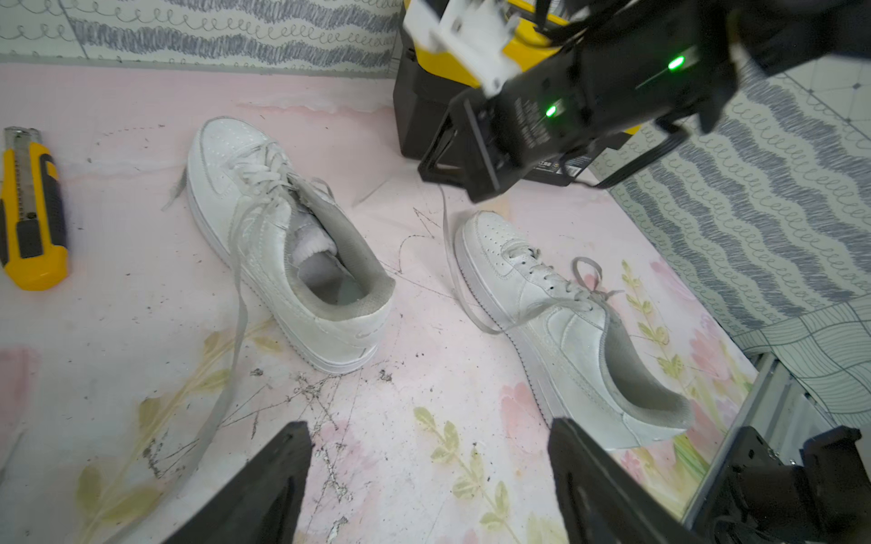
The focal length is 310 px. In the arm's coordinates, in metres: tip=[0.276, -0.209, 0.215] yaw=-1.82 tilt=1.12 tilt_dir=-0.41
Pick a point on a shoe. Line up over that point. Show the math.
Shoe: at (591, 380)
Spot straight below the gripper: (354, 478)
Gap right in the image ≈ 0.191 m
Gap up in the image ≈ 0.066 m
Image right, in the arm's axes = (cos(yaw), sin(yaw)) = (cos(-1.82), sin(-1.82)) = (-0.247, -0.969)
Image up, in the arm's axes = (-sin(yaw), cos(yaw)) = (0.969, -0.247)
Move = gap right × image right + gap up × image up = 0.191 × (-0.247, -0.969) + 0.066 × (0.969, -0.247) = (0.017, -0.201) m
New position = tip + move = (0.276, -0.209) + (0.017, -0.201) = (0.293, -0.410) m
Distance to move = √(0.017² + (-0.201)²) = 0.202 m
Lined up already (within 0.02 m)? 0.202 ≥ 0.02, so no
